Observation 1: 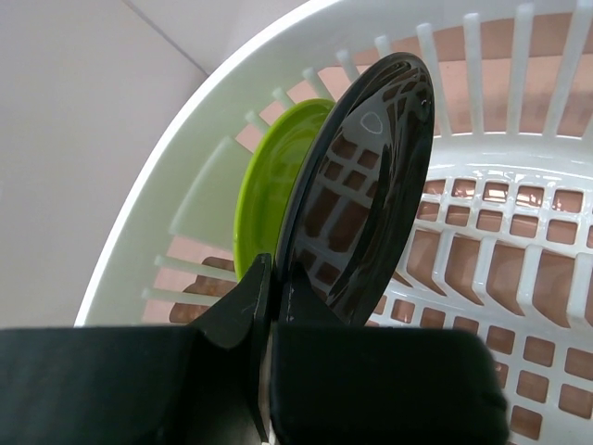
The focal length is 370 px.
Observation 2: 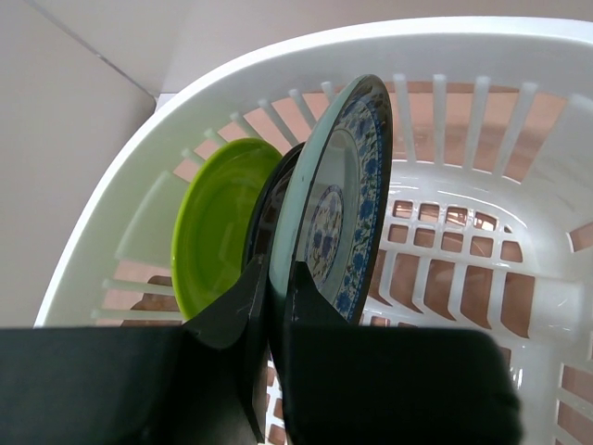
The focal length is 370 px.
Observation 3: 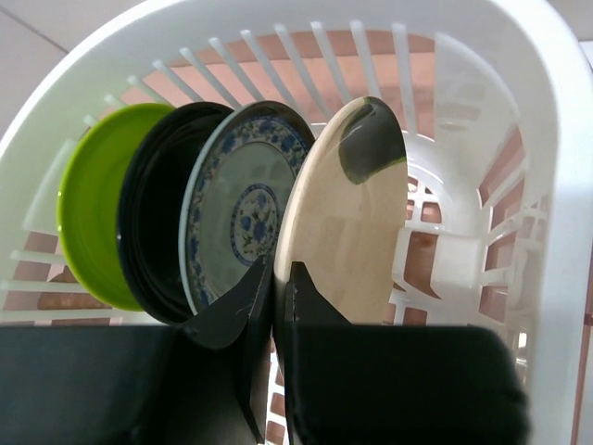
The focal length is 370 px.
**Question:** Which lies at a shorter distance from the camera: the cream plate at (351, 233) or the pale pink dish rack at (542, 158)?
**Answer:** The pale pink dish rack

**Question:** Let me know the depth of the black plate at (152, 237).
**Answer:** Roughly 20.5 cm

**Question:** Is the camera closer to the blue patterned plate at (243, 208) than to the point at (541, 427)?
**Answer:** No

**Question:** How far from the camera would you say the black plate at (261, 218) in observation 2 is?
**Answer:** Roughly 19.4 cm

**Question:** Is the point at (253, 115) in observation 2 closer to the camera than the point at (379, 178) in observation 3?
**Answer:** No

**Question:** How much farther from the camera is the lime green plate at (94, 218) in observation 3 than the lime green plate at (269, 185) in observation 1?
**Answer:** 3.1 cm

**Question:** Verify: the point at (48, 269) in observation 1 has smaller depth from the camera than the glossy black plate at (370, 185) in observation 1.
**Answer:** No

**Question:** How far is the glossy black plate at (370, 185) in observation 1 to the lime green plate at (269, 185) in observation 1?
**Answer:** Roughly 5.6 cm

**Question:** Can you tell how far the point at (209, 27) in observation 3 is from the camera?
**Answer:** Roughly 20.8 cm

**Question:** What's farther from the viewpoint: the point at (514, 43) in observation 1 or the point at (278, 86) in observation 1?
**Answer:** The point at (278, 86) in observation 1

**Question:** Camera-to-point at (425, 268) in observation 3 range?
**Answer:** Roughly 22.6 cm

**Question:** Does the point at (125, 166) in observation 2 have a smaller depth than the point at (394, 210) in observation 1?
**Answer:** No

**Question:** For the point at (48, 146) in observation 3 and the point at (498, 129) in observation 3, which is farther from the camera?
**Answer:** The point at (48, 146) in observation 3

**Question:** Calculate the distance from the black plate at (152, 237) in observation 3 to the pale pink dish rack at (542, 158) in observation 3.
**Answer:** Roughly 18.6 cm

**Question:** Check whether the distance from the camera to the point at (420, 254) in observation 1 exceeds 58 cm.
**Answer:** No

